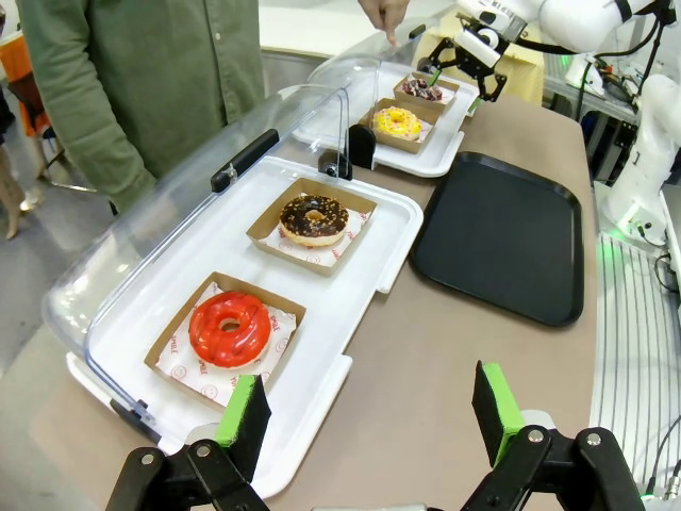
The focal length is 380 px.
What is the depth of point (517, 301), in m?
0.485
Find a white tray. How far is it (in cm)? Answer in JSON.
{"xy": [214, 244], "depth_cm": 52.3}
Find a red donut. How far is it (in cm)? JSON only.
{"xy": [235, 348], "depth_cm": 38.7}
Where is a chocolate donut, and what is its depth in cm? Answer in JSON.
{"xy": [313, 220], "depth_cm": 51.6}
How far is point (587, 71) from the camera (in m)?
1.399
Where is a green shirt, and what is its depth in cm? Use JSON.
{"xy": [140, 79], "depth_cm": 46.7}
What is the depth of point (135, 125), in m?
0.518
